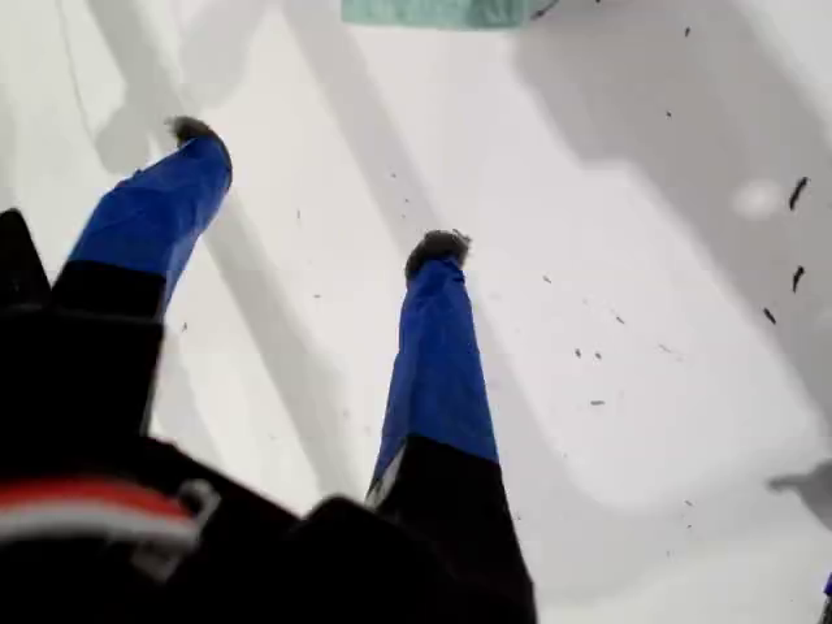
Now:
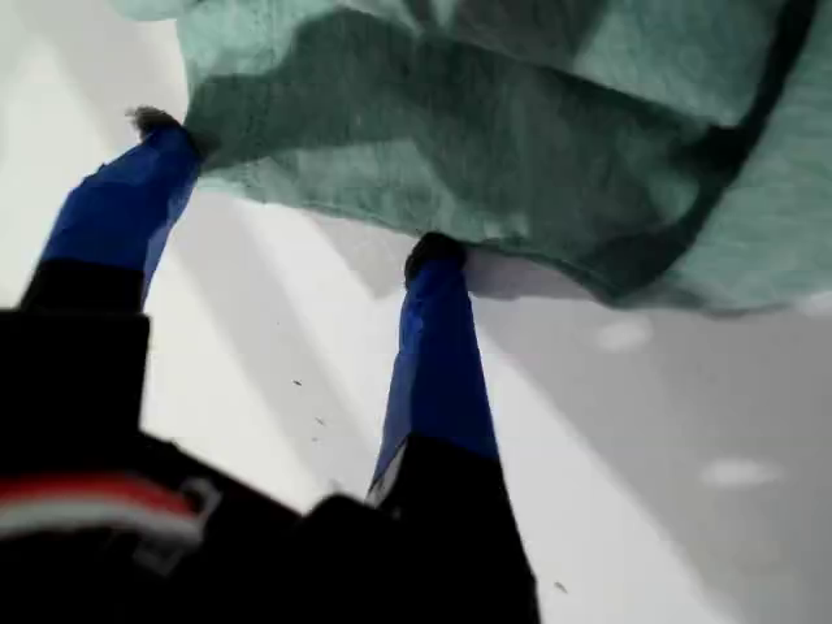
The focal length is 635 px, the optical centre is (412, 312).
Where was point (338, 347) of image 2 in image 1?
[434, 141]
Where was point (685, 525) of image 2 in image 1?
[674, 216]
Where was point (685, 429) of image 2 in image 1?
[664, 123]
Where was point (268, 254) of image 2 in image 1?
[391, 75]
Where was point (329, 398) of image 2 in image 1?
[425, 193]
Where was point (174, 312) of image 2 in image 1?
[322, 153]
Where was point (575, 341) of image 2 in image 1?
[589, 74]
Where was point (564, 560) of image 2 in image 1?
[594, 291]
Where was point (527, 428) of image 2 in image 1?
[561, 165]
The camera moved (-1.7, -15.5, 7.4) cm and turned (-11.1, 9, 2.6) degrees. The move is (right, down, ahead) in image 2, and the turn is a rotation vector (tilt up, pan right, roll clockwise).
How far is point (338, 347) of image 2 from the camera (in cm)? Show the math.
Match in image 1: (434, 141)
Lens distortion: small
Without the rotation = (434, 141) rotated by (11.1, -9, -2.6) degrees = (320, -1)
Shift in y = -1 − 347 = -348 px
Pixels from centre = -1 − 312 = -313 px
Depth = (focal length × move down − pixels from centre × move ahead) / shift = (635 × (-15.5) − (-313) × 7.4) / (-348) = (-9842.5 − (-2316.2)) / (-348) = -7526.3 / (-348) = 21.6 cm
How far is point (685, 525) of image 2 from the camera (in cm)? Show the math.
Match in image 1: (674, 216)
Lens distortion: small
Without the rotation = (674, 216) rotated by (11.1, -9, -2.6) degrees = (566, 83)
Shift in y = 83 − 525 = -442 px
Pixels from centre = 83 − 312 = -229 px
Depth = (focal length × move down − pixels from centre × move ahead) / shift = (635 × (-15.5) − (-229) × 7.4) / (-442) = (-9842.5 − (-1694.6)) / (-442) = -8147.9 / (-442) = 18.4 cm
